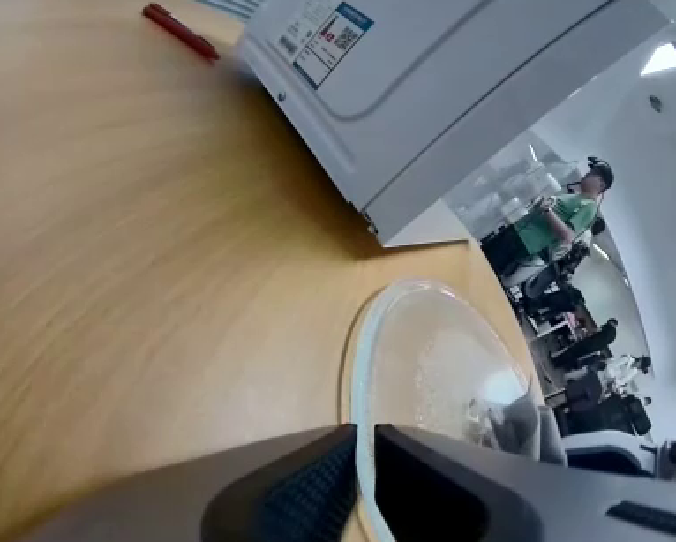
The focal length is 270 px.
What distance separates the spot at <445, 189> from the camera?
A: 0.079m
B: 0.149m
B

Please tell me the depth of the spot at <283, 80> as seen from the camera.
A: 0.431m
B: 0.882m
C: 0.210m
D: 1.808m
C

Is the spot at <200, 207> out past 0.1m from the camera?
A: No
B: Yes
B

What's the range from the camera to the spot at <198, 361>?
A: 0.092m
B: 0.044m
A

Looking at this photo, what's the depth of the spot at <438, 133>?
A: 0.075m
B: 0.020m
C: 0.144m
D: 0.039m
C

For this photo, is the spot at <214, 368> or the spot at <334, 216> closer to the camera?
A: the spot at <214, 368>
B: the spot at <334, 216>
A

